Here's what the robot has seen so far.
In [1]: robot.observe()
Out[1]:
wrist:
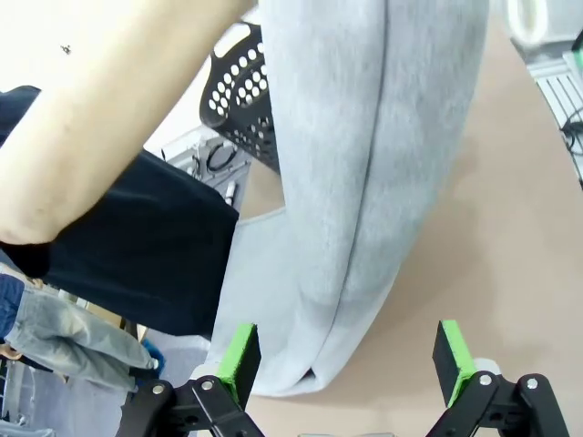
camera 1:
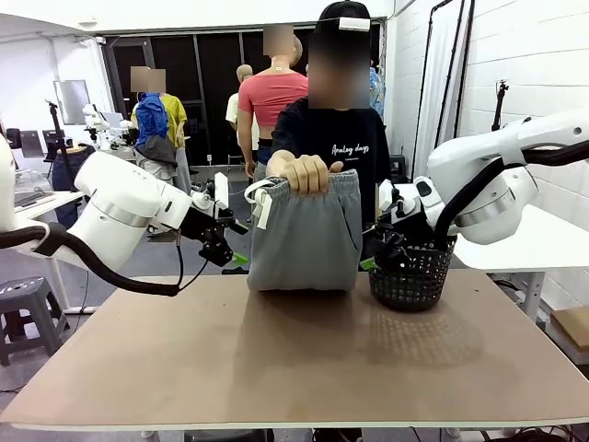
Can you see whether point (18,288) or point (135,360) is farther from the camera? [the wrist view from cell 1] Point (135,360)
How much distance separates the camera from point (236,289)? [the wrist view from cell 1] Roughly 1.8ft
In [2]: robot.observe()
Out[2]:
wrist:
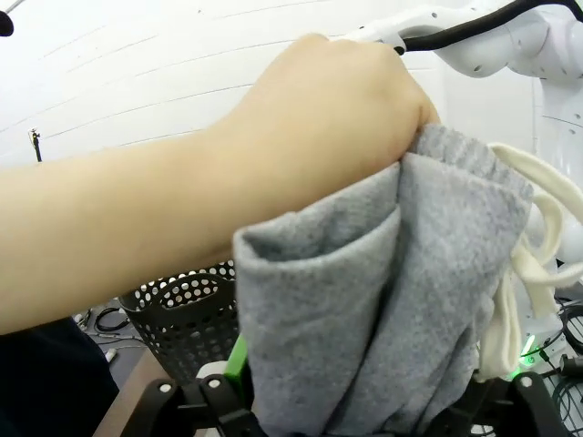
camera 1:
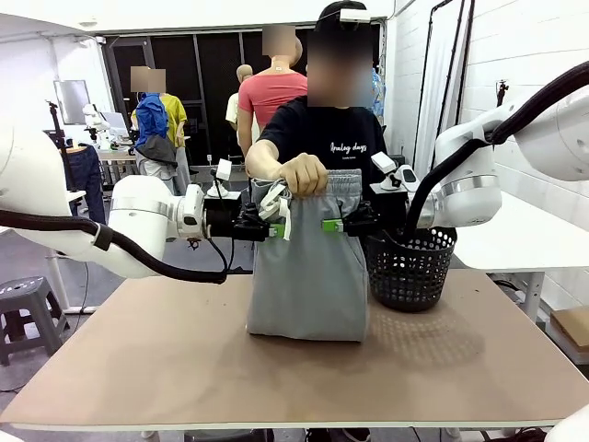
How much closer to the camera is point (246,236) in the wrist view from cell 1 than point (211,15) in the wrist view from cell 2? 2.6ft
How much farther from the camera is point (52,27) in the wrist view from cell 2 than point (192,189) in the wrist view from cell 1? 2.6ft
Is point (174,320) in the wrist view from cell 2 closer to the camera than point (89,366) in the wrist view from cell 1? Yes
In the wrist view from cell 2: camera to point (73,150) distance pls Roughly 5.6ft
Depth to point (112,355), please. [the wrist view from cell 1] Roughly 5.4ft
